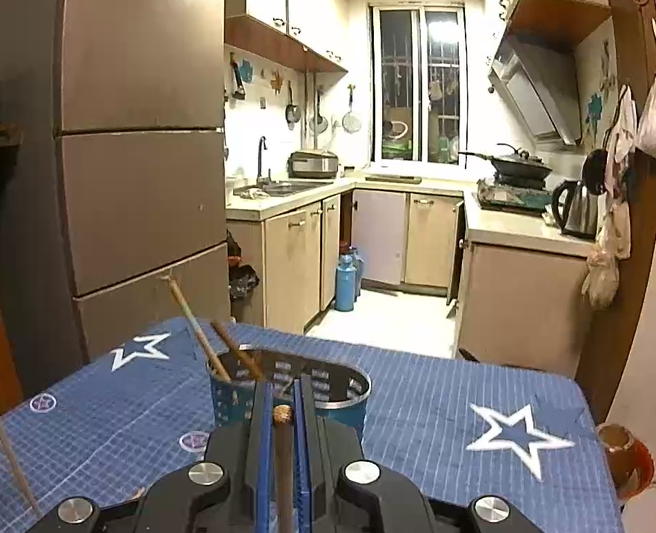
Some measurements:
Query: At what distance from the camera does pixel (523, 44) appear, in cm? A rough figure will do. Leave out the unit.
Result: 167
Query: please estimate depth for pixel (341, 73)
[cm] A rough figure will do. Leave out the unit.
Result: 316
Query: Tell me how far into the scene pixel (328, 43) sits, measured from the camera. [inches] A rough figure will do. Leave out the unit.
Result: 103
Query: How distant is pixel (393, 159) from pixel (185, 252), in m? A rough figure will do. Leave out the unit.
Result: 2.61
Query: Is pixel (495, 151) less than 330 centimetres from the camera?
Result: yes
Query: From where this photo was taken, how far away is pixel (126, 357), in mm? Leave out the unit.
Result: 644
